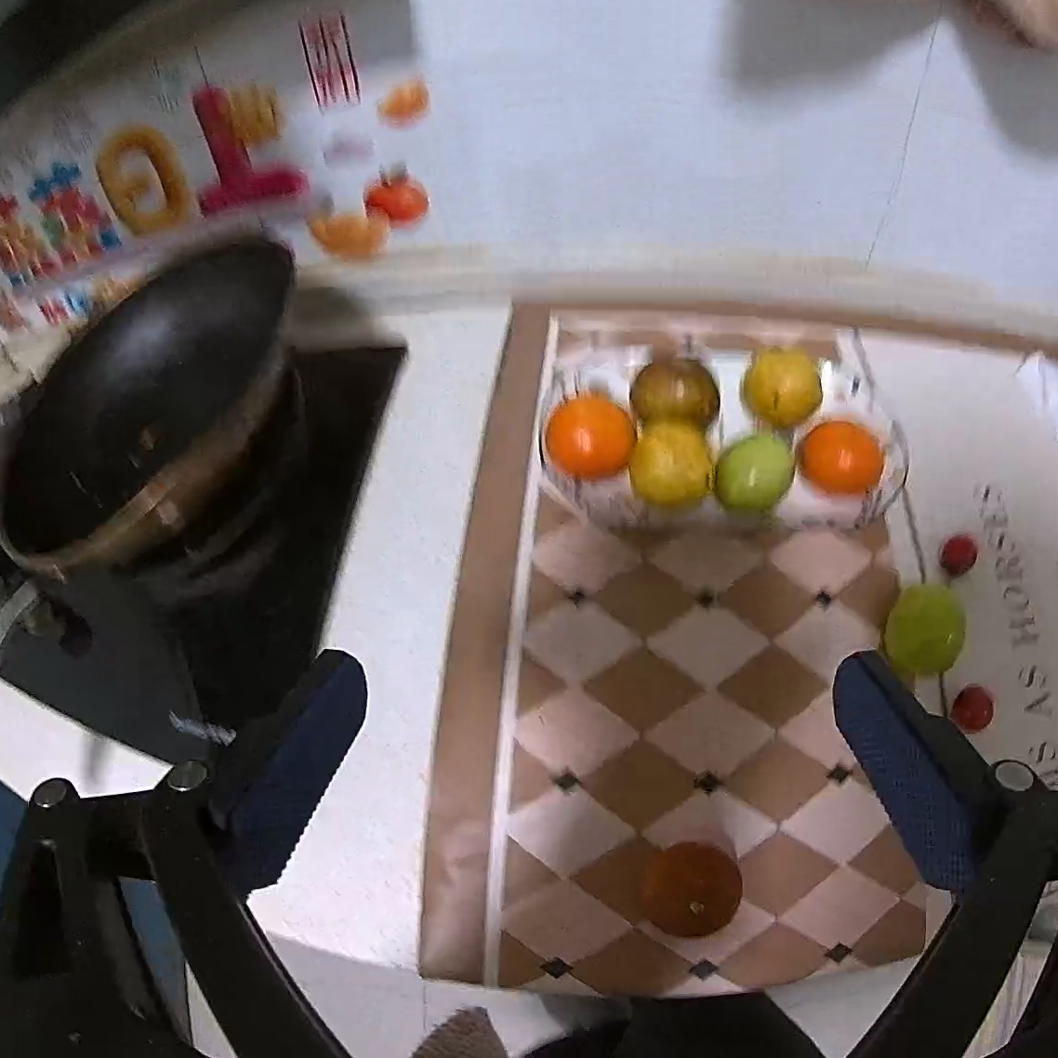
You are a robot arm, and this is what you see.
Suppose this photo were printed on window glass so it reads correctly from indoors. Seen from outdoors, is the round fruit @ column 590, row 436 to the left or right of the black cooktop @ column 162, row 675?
Left

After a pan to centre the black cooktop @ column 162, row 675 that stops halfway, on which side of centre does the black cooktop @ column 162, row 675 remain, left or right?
Left

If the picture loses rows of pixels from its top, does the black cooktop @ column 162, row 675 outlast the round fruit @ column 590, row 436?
Yes

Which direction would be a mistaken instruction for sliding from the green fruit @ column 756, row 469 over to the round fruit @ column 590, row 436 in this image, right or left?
Right

